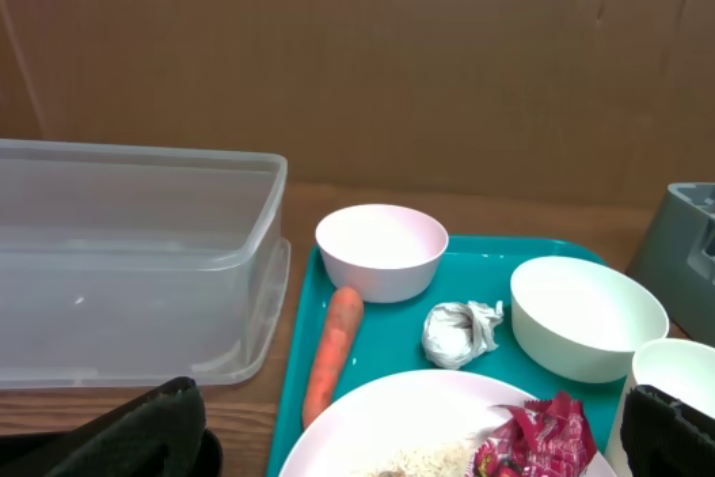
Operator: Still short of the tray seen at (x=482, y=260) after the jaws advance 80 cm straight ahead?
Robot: nope
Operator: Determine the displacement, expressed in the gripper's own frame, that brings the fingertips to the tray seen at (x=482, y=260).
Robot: The fingertips will meet the tray seen at (x=482, y=260) after a gripper-frame move of 7.1 cm right, 14.6 cm down and 34.0 cm forward.
